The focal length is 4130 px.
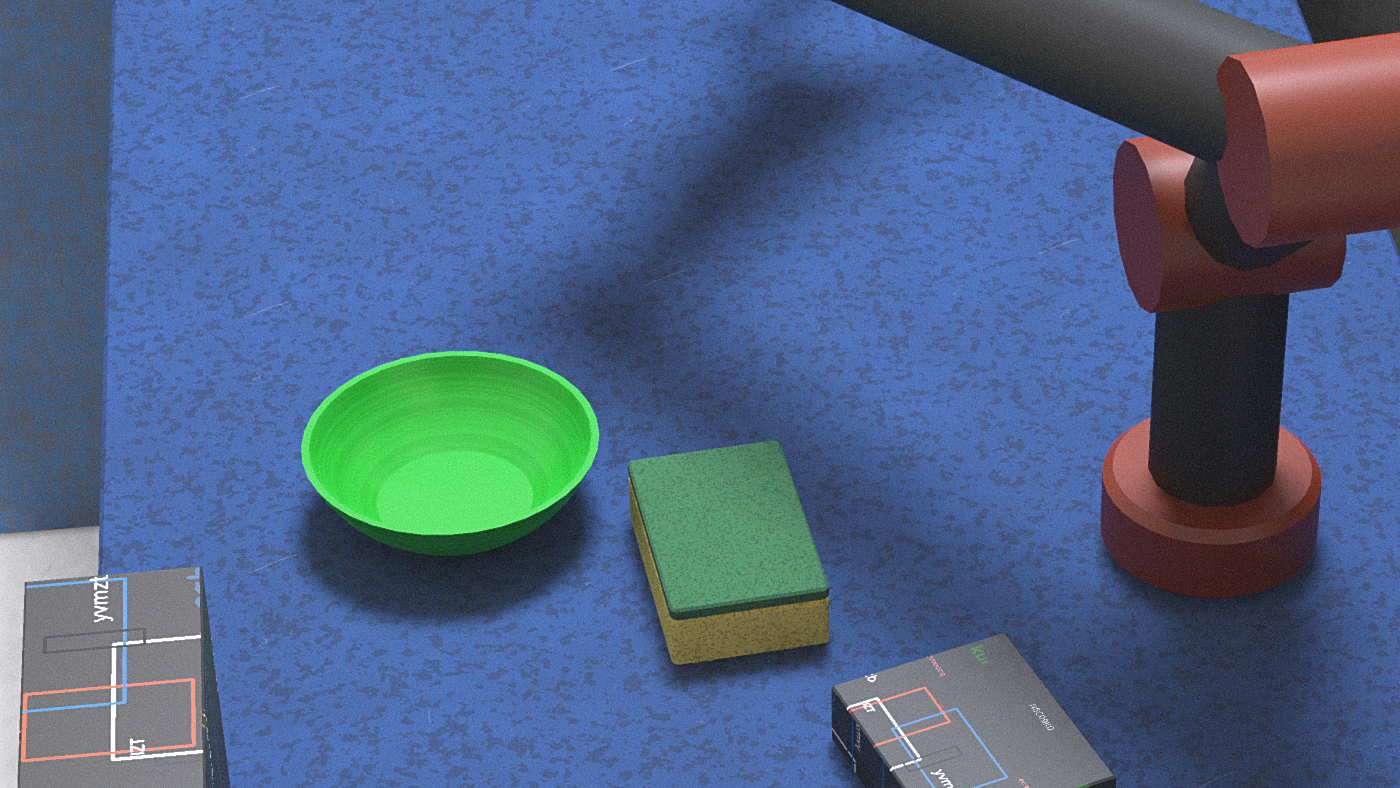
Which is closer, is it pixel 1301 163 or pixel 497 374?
pixel 1301 163

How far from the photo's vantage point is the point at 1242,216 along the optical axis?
1.41m

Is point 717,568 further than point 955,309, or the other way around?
point 955,309

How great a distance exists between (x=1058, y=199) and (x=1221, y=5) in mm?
182

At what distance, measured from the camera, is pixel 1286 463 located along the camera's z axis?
5.358ft

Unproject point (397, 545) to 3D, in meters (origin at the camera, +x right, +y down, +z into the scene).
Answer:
(-0.119, 0.060, 1.630)

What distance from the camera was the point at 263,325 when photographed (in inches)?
70.21

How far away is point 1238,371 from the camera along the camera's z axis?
1573mm

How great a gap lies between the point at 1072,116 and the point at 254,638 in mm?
496

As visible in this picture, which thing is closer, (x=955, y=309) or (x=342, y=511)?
(x=342, y=511)

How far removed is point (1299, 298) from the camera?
1779 millimetres

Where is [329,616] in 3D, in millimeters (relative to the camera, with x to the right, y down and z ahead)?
(-146, 88, 1628)

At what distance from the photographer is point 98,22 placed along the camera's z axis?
2.72 meters

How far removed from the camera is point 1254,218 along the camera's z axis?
139.9 centimetres

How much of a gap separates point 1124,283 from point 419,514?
1.099ft

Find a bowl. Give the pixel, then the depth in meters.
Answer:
(450, 450), 1.703 meters

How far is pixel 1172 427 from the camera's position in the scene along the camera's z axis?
5.248 feet

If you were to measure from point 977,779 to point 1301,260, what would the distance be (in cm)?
22.9
